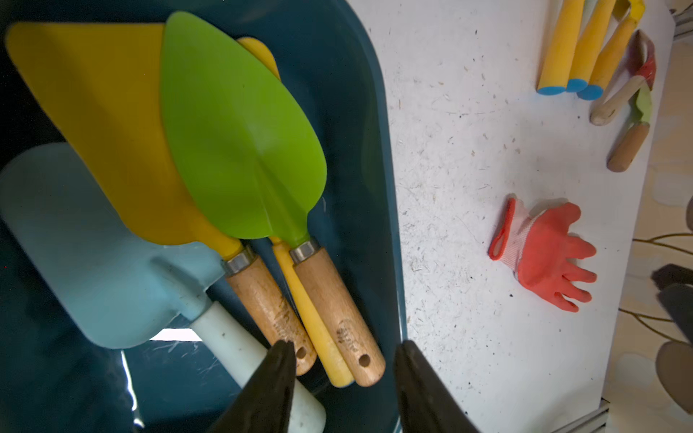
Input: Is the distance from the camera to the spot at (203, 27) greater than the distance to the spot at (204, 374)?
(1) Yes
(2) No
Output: 2
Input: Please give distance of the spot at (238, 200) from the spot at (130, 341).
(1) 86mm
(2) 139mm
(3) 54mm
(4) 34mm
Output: 1
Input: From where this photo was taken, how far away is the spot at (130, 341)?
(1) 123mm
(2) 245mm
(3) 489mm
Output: 1
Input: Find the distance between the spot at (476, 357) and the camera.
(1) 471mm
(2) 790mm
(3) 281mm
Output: 3
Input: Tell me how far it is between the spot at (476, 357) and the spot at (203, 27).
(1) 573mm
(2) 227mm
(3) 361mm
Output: 3
